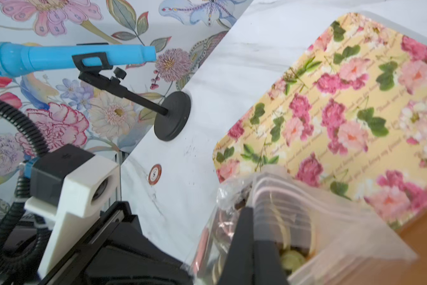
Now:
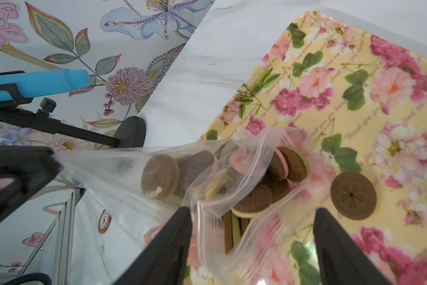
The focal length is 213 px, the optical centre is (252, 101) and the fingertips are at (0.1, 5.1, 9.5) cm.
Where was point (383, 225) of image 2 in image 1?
[403, 168]
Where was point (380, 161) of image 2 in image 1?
[403, 126]
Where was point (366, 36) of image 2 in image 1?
[399, 36]
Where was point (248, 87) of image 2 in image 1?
[293, 70]
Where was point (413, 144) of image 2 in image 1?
out of view
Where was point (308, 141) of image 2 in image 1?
[346, 112]
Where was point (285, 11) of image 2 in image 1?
[326, 10]
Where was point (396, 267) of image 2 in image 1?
[410, 194]
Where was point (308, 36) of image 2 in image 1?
[348, 32]
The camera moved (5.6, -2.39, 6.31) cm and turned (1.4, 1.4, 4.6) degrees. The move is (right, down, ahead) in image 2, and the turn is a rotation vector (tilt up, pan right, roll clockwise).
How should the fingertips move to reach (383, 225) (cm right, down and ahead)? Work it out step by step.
Same point in image 1: (403, 168)
Lens distortion: small
Corrected for the turn = (403, 168) rotated by (-1.4, -1.4, -4.6) degrees = (401, 161)
Shift in y = 161 - 225 = -64 px
Pixels from centre = 161 - 101 = 60 px
Depth = (focal length * move down - pixels from centre * move ahead) / shift = (213 * (-2.39) - 60 * 6.31) / (-64) = (-509.07 - 378.6) / (-64) = -887.67 / (-64) = 13.9 cm
Right of the camera ≈ 8.6 cm
Down from the camera ≈ 7.6 cm
From the fingertips = (right, down, depth) - fingertips = (8.6, 7.6, 13.9) - (0.1, 5.1, 9.5) = (8.5, 2.5, 4.4) cm
Between the fingers? no
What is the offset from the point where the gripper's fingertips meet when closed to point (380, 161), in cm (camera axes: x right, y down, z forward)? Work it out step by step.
Same point in image 1: (403, 126)
Lens distortion: small
Corrected for the turn = (403, 126) rotated by (-1.4, -1.4, -4.6) degrees = (397, 119)
Shift in y = 119 - 161 = -42 px
Pixels from centre = 119 - 101 = 18 px
Depth = (focal length * move down - pixels from centre * move ahead) / shift = (213 * (-2.39) - 18 * 6.31) / (-42) = (-509.07 - 113.58) / (-42) = -622.65 / (-42) = 14.8 cm
Right of the camera ≈ 9.0 cm
Down from the camera ≈ 3.9 cm
From the fingertips = (right, down, depth) - fingertips = (9.0, 3.9, 14.8) - (0.1, 5.1, 9.5) = (8.9, -1.2, 5.3) cm
Between the fingers? no
